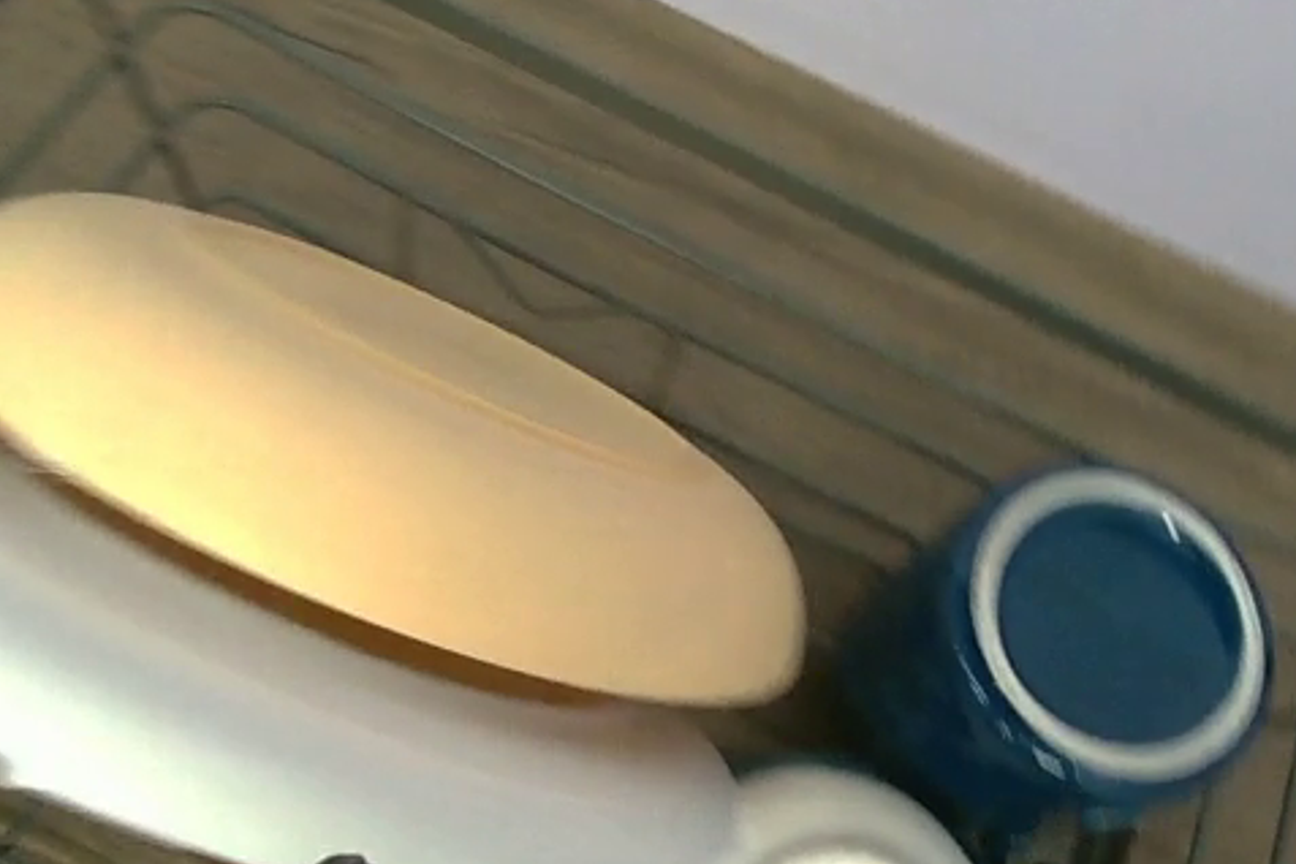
Hey, can you tell me if the dark blue mug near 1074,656 is wider than 0.2 m? Yes or no? Answer: No.
Which is it in the photo: is the pale orange plate near 319,425 up or down from the dark blue mug? Answer: Up.
Which direction, right or left, gets the pale orange plate near 319,425 over to the dark blue mug? Answer: Right.
To reach the pale orange plate near 319,425, which is stationary, would the dark blue mug move closer to the camera or farther from the camera? Answer: Closer.
